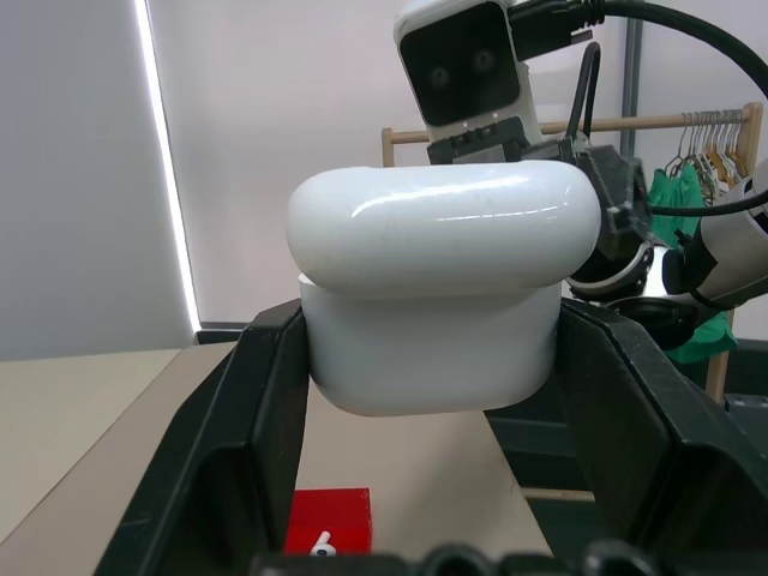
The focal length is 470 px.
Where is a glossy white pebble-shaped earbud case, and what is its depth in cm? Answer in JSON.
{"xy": [433, 267], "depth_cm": 7.5}
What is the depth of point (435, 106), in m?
0.183
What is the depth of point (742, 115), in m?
0.840
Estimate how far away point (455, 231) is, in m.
0.073
